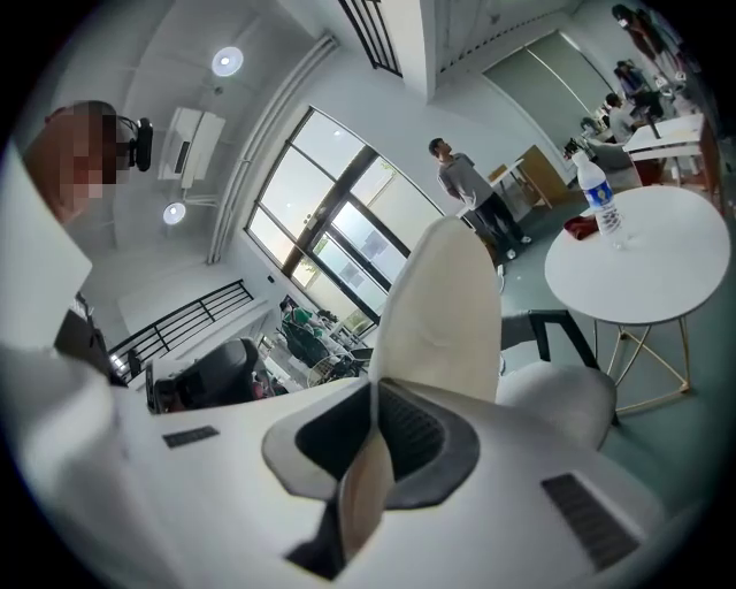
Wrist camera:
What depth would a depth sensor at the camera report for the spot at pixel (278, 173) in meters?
3.15 metres
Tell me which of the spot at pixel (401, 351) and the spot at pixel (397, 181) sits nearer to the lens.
the spot at pixel (401, 351)
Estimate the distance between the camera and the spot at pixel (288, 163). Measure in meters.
3.04 metres
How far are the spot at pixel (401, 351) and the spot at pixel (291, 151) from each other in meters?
4.57 metres
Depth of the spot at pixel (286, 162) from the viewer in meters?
3.03 metres
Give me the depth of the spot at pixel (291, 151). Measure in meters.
2.91 metres
